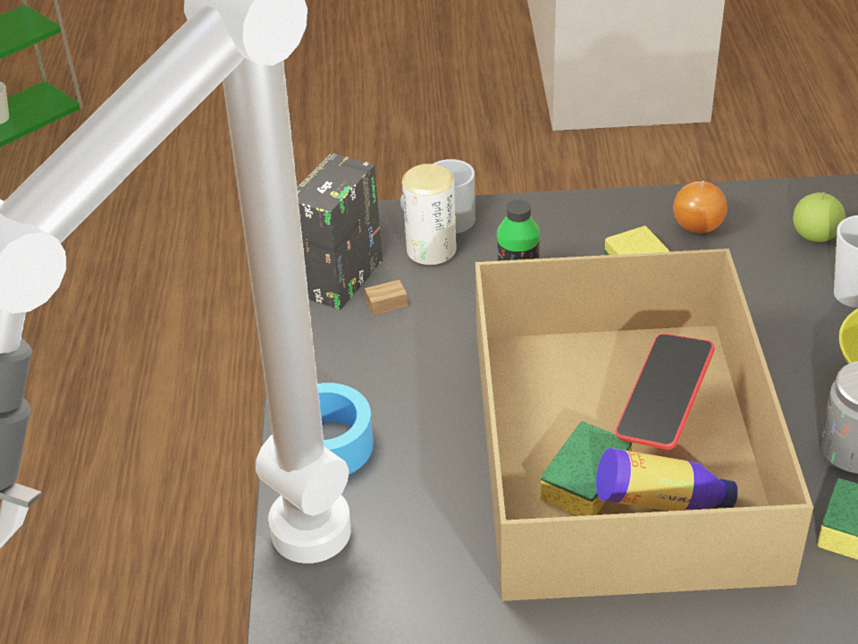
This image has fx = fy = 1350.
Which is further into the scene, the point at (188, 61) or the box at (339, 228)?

the box at (339, 228)

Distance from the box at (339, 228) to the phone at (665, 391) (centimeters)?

45 cm

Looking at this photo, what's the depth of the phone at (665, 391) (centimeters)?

149 cm

